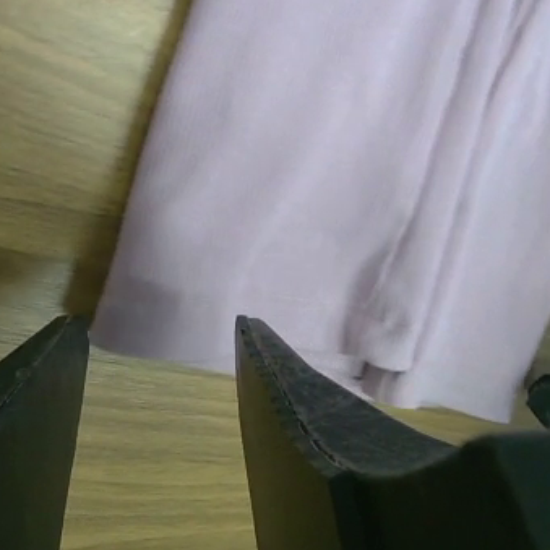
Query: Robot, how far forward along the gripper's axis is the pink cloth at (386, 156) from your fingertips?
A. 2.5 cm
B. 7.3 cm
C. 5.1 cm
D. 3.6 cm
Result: B.
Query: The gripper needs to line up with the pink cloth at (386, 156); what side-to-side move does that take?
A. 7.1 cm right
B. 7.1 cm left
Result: A.
